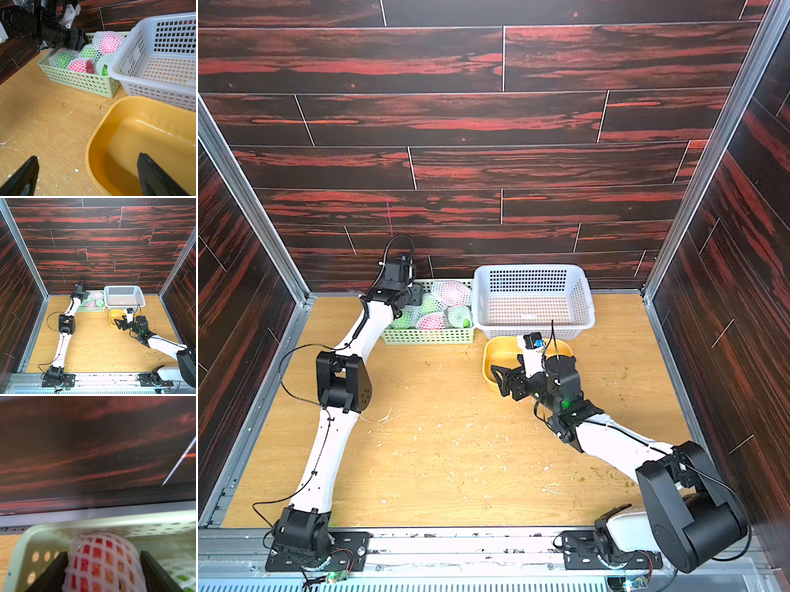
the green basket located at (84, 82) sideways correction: 0.5cm to the left
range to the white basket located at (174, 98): 21.9cm
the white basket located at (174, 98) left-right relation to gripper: right
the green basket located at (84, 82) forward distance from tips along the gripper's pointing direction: 26.3cm
